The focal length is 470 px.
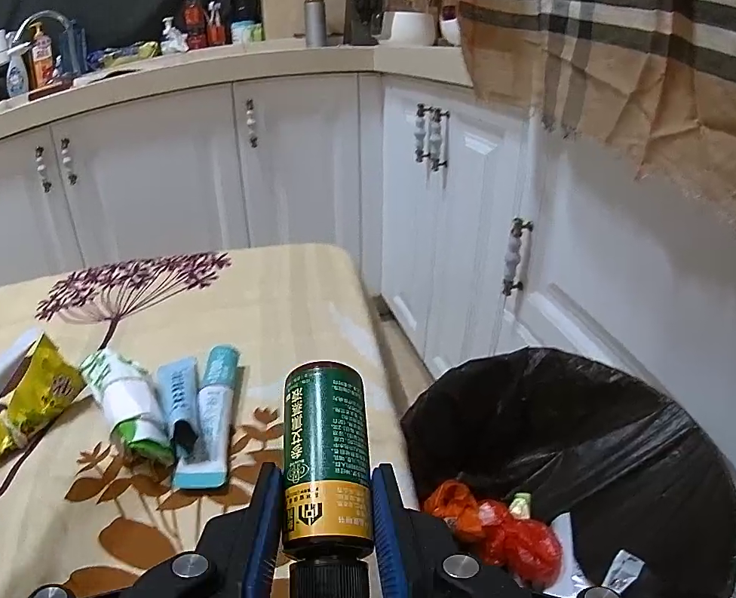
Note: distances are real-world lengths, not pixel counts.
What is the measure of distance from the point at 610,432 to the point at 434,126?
0.610 m

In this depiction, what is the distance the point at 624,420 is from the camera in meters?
0.354

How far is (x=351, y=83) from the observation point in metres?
1.027

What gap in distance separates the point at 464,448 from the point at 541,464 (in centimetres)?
7.9

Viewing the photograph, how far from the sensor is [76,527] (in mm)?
157

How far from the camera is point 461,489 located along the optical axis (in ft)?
1.060

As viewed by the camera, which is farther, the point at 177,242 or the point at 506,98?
the point at 177,242

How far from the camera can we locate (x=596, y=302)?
50.3 centimetres

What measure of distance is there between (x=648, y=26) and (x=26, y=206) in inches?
48.13

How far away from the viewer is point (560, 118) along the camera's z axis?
1.403 ft

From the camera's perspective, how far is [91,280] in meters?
0.353

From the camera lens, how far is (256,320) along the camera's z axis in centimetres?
29.4

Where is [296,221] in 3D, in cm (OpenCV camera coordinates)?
(-17.9, -20.1, 117.4)

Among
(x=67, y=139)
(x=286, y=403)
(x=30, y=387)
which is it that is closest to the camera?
(x=286, y=403)

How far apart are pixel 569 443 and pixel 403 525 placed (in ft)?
1.153

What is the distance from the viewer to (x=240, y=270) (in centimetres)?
35.7

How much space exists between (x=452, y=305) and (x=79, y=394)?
74.4 cm

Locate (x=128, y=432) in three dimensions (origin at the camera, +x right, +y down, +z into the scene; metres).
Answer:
(-0.104, 0.056, 0.176)

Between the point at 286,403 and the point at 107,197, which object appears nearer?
the point at 286,403

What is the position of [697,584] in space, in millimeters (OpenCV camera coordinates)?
(243, 188, 222)

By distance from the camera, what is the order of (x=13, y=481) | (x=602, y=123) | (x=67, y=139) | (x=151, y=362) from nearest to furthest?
(x=13, y=481) → (x=151, y=362) → (x=602, y=123) → (x=67, y=139)

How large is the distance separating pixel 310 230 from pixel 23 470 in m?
1.055

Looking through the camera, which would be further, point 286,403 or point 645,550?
point 645,550
